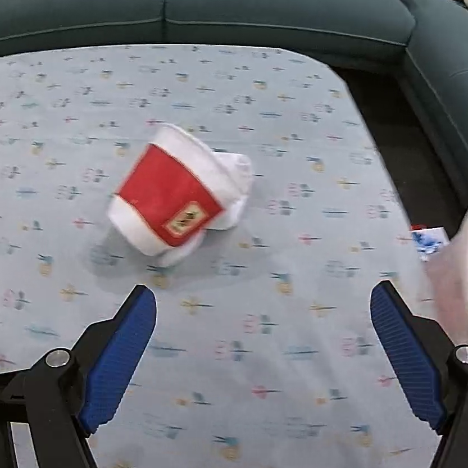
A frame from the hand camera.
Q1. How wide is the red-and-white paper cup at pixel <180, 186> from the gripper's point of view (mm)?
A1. about 85 mm

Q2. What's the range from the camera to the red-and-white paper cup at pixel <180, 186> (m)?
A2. about 0.232 m

